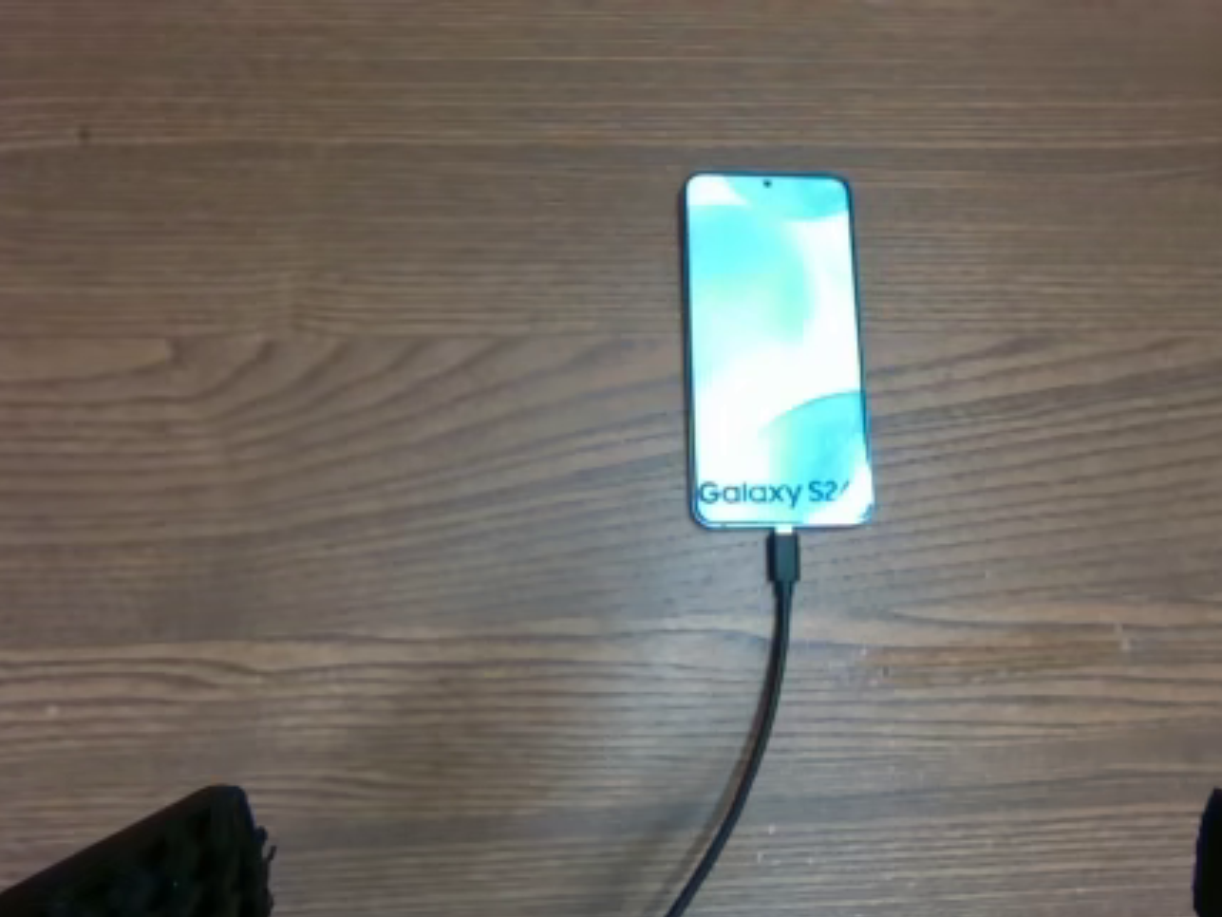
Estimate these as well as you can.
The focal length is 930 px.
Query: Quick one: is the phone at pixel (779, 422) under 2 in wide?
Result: No.
